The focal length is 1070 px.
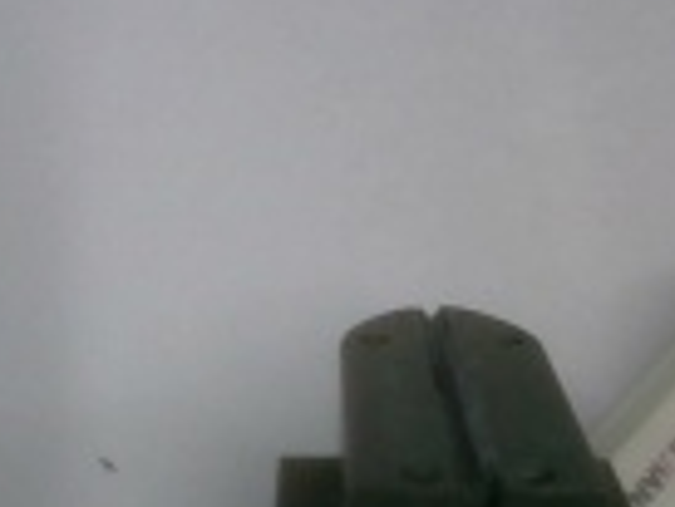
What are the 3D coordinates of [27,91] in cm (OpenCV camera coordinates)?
(-3.8, -2.0, 13.3)

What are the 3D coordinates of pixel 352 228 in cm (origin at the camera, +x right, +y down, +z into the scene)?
(0.2, -0.3, 13.0)

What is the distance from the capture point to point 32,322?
11.9 centimetres

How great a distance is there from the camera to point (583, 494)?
0.235 feet

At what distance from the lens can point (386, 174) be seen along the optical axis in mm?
134

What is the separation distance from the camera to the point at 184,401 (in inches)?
4.63

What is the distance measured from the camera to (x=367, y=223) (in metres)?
0.130

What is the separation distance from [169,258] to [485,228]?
3.8cm

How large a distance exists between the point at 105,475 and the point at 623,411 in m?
0.055

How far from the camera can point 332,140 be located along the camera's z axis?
13.5 cm

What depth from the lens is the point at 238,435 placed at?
11.7cm

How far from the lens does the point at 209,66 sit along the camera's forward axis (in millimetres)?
137

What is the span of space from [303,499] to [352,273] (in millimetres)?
48

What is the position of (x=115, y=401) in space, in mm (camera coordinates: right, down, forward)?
(-24, 16, 117)

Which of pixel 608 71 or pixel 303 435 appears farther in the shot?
pixel 608 71

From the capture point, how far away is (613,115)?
14.2 cm

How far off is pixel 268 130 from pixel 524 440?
0.067 metres

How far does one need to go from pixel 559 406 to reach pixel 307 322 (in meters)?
0.046

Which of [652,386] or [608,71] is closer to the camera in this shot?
[652,386]
